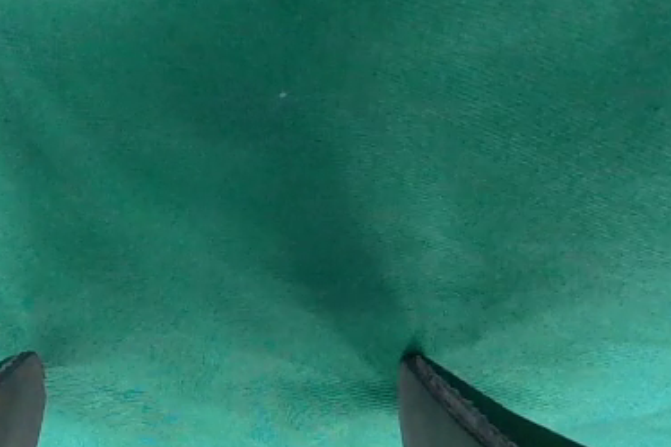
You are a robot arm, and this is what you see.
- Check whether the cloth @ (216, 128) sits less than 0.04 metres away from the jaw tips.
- no
